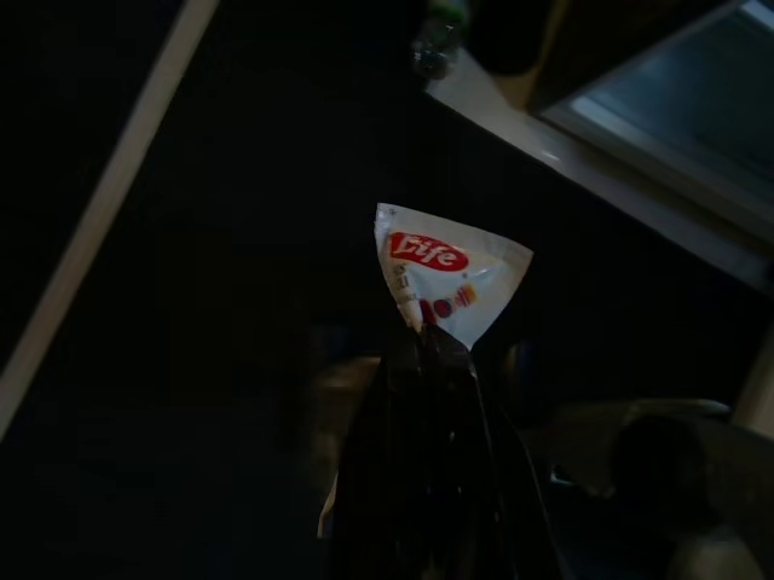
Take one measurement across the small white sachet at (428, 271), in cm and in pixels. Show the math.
Physical span ≈ 3.6 cm
Opposite edges: (378, 254), (510, 301)
Span in the image = √((510 - 378)² + (301 - 254)²) = 140 px
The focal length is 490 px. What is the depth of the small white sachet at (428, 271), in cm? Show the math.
Depth = focal length · physical span / span in the image = 490 · 3.6 / 140 = 12.6 cm
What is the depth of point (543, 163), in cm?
62.1
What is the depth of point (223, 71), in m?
0.53
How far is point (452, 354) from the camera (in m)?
0.09
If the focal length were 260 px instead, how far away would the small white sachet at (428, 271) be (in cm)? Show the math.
Depth = focal length · physical span / span in the image = 260 · 3.6 / 140 = 6.7 cm
